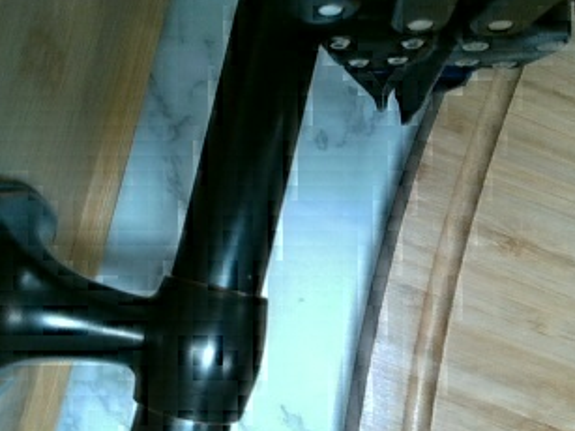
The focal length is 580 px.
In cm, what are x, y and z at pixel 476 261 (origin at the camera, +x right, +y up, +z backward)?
(6.9, -1.7, -21.2)

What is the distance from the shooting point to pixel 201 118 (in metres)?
0.218

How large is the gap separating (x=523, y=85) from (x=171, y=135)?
0.133 metres

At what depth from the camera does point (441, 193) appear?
0.700 feet

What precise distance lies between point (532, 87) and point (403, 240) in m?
0.075

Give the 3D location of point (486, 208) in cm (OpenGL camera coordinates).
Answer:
(7.3, 0.2, -21.3)

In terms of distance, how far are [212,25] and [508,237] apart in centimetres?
13.6

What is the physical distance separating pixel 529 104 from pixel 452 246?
6.0cm

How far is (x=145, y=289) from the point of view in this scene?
21.3 cm

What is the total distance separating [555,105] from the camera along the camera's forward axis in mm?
216

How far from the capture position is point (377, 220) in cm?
22.1

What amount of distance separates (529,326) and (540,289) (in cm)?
1.4

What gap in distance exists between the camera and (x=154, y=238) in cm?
21.4

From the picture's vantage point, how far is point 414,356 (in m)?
0.212

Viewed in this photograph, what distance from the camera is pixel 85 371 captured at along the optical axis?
21.1 centimetres

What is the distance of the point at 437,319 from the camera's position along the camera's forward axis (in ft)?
0.696

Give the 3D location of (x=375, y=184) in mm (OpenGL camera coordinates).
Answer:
(34, 12, -222)
